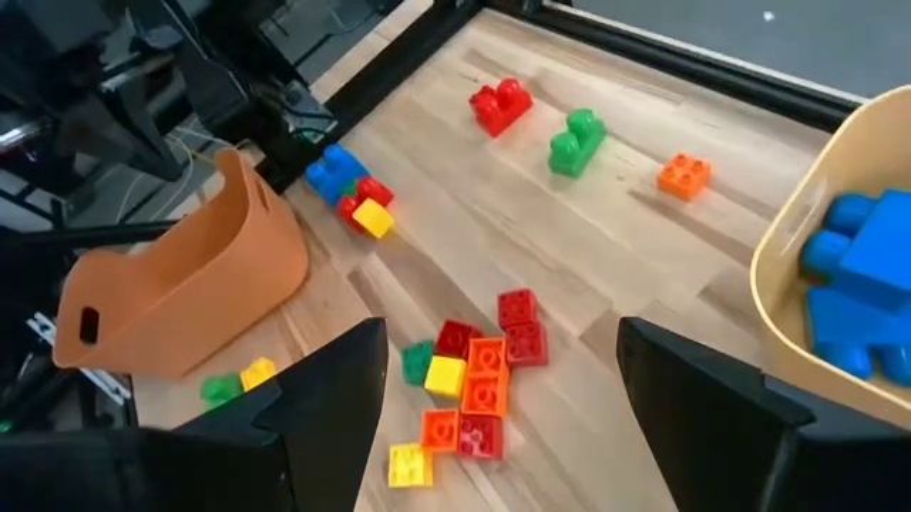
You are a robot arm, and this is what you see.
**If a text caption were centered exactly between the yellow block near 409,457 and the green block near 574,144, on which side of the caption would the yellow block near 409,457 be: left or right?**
left

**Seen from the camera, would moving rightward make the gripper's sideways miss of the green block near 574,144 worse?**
no

